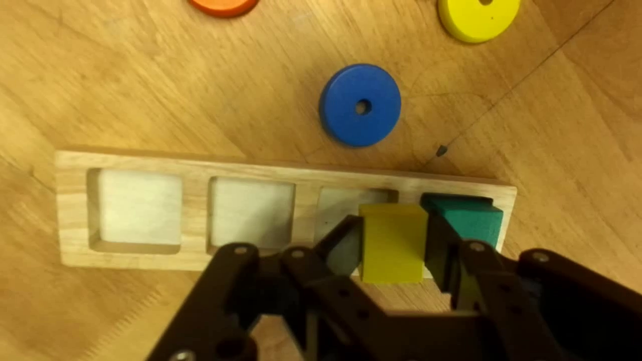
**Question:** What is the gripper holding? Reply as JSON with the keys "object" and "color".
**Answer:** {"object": "block", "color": "yellow"}

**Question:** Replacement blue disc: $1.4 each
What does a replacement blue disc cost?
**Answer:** $1.4 each

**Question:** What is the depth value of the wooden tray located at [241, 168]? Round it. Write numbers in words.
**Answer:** sixteen centimetres

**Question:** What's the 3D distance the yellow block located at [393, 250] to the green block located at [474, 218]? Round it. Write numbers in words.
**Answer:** five centimetres

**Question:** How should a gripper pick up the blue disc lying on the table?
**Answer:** Grip it gently by its outer edges

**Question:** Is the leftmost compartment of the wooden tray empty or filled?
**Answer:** The leftmost compartment is empty.

